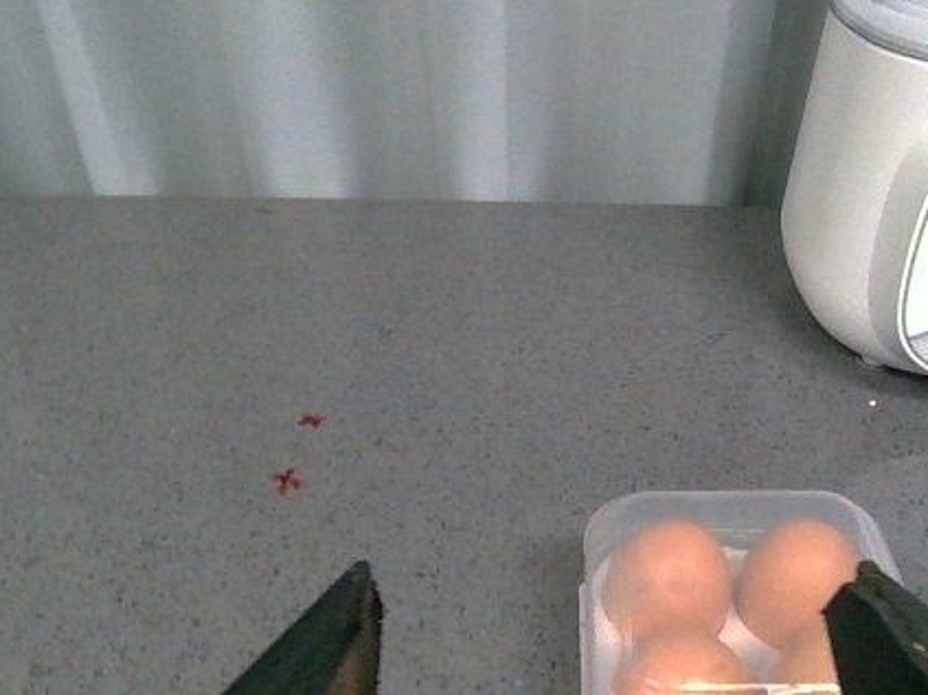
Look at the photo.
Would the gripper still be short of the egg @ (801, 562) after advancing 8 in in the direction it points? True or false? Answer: false
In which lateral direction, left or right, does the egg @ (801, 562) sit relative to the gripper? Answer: right
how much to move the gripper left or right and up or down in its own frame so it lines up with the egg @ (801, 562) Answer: right by 3.2 in and down by 4.5 in
